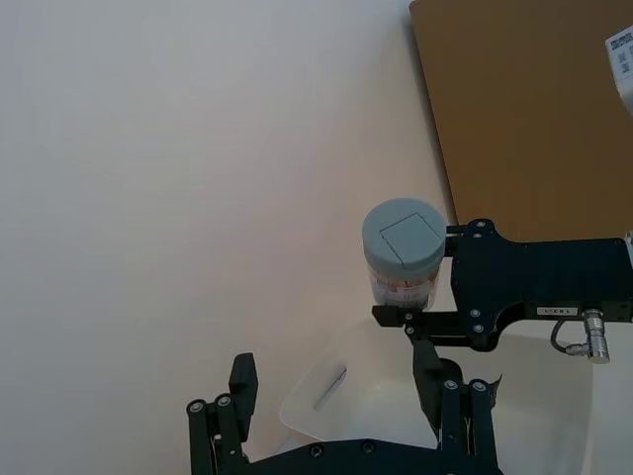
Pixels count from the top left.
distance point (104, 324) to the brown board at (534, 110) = 742 millimetres
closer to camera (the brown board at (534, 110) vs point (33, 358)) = point (33, 358)
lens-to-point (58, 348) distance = 364 millimetres
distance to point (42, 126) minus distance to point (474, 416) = 218 millimetres
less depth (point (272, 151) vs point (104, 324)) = point (104, 324)
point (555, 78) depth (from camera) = 652 millimetres
